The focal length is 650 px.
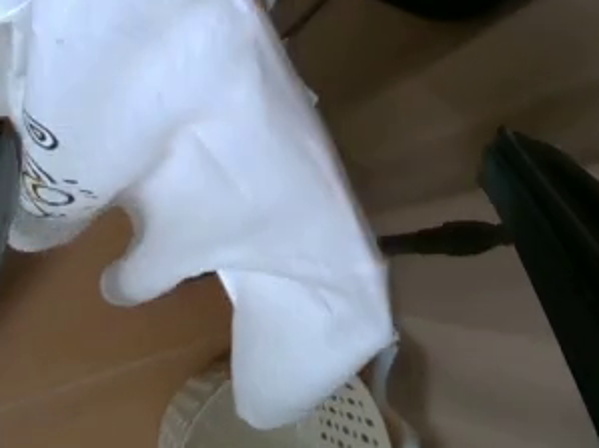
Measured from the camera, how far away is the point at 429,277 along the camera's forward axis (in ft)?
3.98

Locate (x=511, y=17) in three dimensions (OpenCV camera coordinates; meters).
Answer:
(0.254, -0.253, 0.806)

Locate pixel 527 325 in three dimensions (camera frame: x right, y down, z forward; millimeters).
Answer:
(323, 144, 991)

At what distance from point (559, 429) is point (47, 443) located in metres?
0.89

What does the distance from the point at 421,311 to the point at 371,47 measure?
496 mm

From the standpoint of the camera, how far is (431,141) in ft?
3.50

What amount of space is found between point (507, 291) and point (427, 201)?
7.36 inches

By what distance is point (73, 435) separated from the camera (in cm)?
122.3

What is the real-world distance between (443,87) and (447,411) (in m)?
0.62

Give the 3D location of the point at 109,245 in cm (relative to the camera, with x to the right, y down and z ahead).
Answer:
(-38.9, 4.4, 127.5)

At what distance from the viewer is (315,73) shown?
130.2cm

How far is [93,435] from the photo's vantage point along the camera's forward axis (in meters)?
1.24

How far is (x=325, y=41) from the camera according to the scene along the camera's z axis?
121.8cm

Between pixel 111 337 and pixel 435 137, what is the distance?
0.73 m

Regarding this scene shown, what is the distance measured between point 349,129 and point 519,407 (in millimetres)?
561

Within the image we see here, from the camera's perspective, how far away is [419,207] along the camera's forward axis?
112.4 centimetres

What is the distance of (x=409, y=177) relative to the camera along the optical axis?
114.5cm

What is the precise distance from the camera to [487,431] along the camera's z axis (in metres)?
1.15

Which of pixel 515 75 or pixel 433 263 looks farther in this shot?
pixel 433 263

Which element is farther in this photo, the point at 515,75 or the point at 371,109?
the point at 371,109

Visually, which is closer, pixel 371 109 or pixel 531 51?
pixel 531 51
